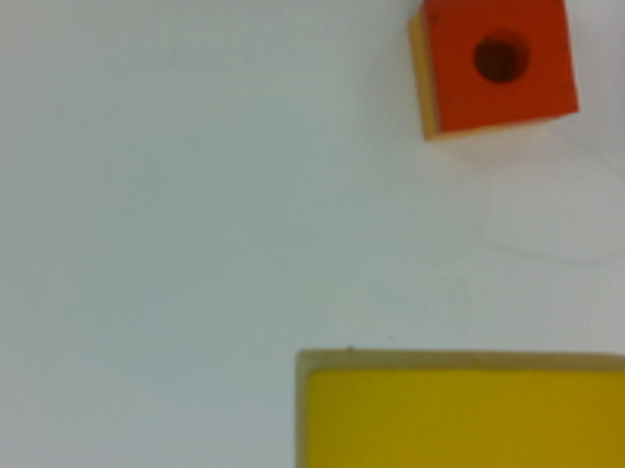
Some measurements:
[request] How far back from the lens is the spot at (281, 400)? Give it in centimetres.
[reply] 31.5 cm
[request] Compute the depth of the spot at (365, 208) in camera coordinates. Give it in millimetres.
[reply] 317 mm
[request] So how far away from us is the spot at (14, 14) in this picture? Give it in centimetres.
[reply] 30.9 cm
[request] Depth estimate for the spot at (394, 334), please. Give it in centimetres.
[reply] 31.8 cm
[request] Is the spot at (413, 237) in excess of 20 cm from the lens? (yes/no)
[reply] yes
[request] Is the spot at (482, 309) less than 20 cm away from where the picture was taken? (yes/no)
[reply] no
